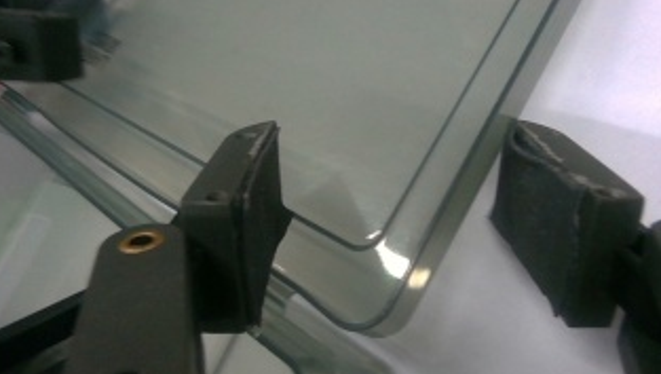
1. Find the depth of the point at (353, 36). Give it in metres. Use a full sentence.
Relative to the camera, the point at (353, 36) sits at a depth of 0.138 metres.
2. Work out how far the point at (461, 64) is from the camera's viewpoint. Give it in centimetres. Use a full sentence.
The estimated depth of the point at (461, 64) from the camera is 11.2 centimetres.
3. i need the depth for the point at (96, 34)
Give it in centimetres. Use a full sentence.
Looking through the camera, the point at (96, 34) is about 22.1 centimetres away.
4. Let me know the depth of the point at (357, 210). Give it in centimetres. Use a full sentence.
The camera is separated from the point at (357, 210) by 10.5 centimetres.
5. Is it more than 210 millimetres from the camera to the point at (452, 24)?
no
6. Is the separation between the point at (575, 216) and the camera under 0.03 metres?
no
